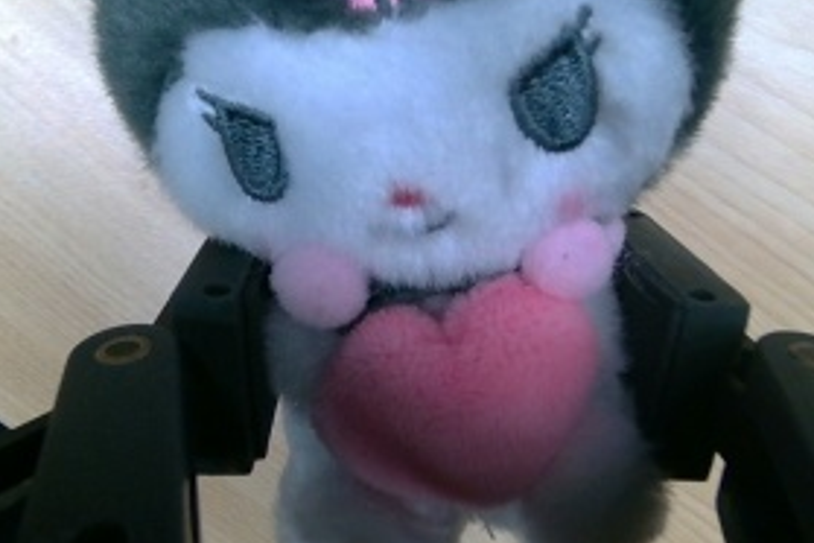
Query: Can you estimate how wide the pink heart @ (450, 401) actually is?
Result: 1.0 inches, roughly.
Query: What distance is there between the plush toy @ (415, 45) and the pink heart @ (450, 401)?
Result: Just about 1.4 inches.
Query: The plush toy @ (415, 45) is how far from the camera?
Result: Somewhere near 2.2 inches.
